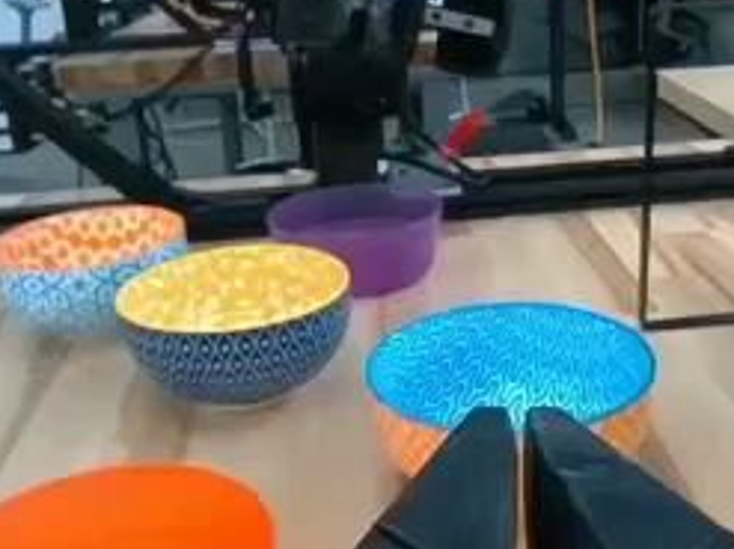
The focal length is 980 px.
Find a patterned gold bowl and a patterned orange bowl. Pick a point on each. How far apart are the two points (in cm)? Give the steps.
Patterned gold bowl: at (260, 330), depth ~ 44.9 cm
Patterned orange bowl: at (518, 357), depth ~ 43.5 cm
Offset in the image plane ~ 11.8 cm
Depth offset = 44.9 - 43.5 = 1.4 cm
Total distance = sqrt(offset in the image plane**2 + depth offset**2) = sqrt(11.8**2 + 1.4**2) = 11.9 cm
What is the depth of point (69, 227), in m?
0.624
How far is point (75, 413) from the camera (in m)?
0.496
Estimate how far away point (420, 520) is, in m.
0.078
